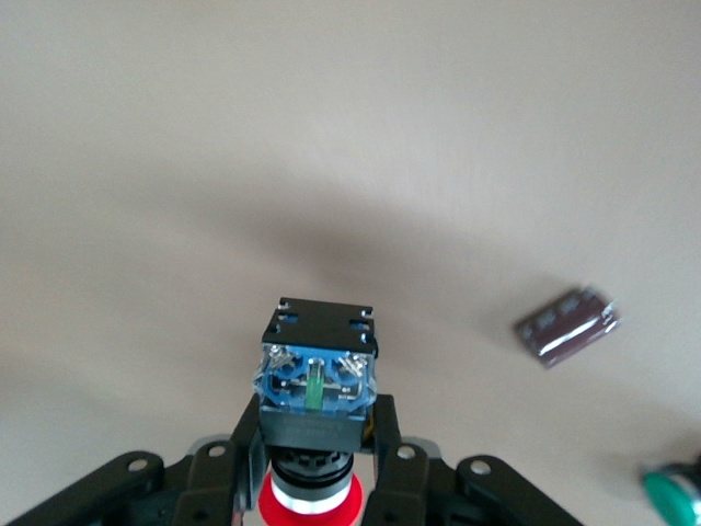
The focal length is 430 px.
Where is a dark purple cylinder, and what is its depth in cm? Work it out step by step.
Position in the image: (566, 324)
Edges: (553, 300), (582, 348)
Apparent size = √((582 − 553)² + (348 − 300)²) = 56 px
Physical size ≈ 3.3 cm
Depth = focal length × physical size ÷ apparent size = 430 × 3.3 ÷ 56 = 25.3 cm
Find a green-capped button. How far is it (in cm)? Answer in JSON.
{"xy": [674, 492], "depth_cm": 27.2}
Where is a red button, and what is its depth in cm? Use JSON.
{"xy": [318, 385], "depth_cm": 12.9}
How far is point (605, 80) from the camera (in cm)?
24.6
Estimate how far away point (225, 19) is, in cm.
24.8
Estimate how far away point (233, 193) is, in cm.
26.6
